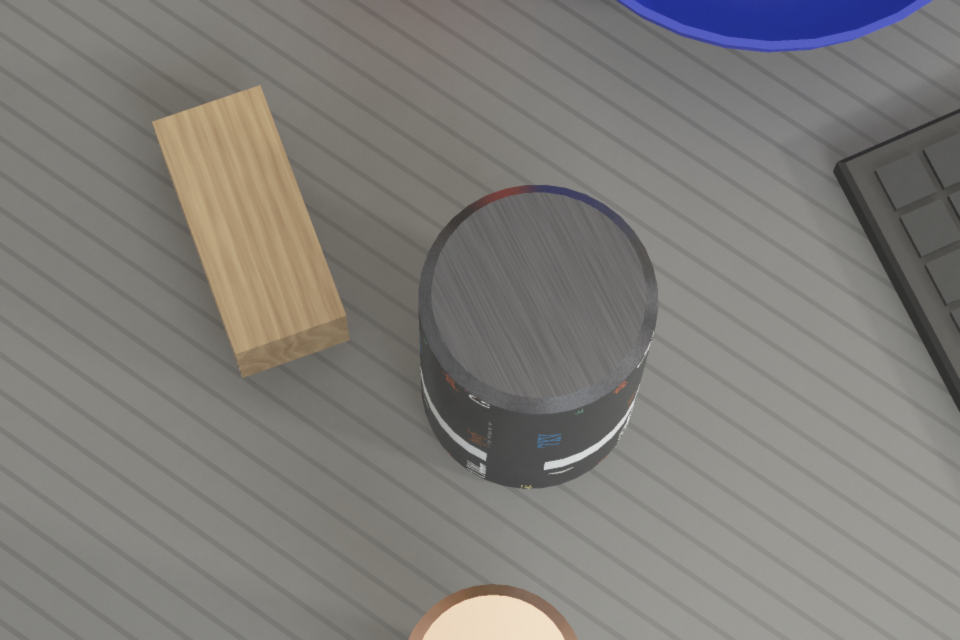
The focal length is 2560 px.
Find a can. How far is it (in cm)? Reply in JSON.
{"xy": [534, 334], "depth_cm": 78.0}
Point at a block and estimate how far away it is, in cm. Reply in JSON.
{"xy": [252, 231], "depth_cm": 87.3}
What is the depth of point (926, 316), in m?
0.884
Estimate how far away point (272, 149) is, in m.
0.881
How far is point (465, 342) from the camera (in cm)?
77.9
